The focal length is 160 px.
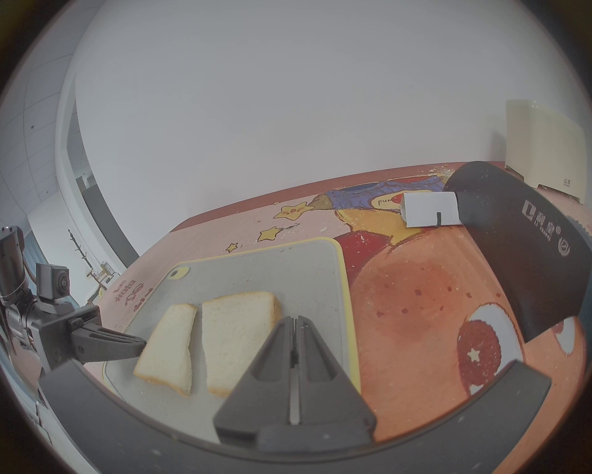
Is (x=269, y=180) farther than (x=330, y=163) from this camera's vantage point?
Yes

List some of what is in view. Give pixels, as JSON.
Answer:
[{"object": "black knife", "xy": [524, 240]}]

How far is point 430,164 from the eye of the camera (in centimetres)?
27.4

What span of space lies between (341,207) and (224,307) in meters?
0.19

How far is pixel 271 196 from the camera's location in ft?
1.26

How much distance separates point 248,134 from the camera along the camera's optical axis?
0.34m

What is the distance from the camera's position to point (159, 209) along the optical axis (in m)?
0.57

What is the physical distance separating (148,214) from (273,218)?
0.78 m

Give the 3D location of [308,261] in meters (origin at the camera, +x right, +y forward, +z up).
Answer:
(0.012, 0.141, -0.022)

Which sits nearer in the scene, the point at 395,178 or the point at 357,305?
the point at 357,305

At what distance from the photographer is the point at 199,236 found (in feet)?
1.02

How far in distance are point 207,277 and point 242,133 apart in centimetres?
35.4

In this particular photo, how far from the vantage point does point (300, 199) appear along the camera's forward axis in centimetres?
29.6

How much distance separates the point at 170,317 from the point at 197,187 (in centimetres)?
47.5

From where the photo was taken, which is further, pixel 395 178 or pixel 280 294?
pixel 395 178

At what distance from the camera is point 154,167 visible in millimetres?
453

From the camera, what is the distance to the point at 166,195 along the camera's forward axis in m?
0.51

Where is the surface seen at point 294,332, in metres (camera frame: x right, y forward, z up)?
(0.000, 0.076, -0.051)
